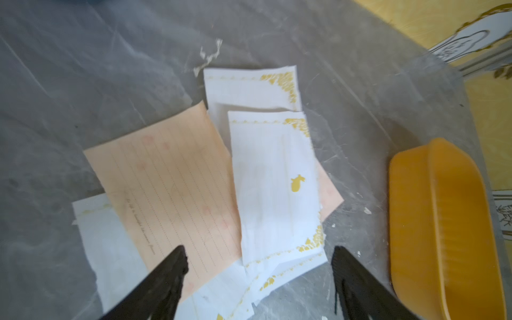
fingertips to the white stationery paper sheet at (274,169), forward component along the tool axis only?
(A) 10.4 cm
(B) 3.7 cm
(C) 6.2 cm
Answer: A
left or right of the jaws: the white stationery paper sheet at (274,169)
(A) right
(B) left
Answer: A
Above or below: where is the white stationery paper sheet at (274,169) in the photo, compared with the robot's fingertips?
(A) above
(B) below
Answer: A
